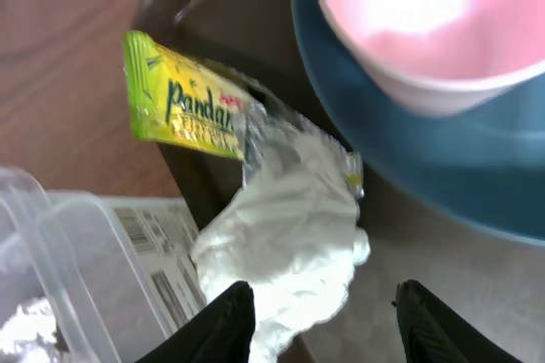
> How far forward of the tool tip is the white tissue at (285, 242), along the tool axis? Answer in meters.
0.050
> Relative to my fingertips, how far to the side is the white tissue at (285, 242)? Answer in meters.
0.016 to the left
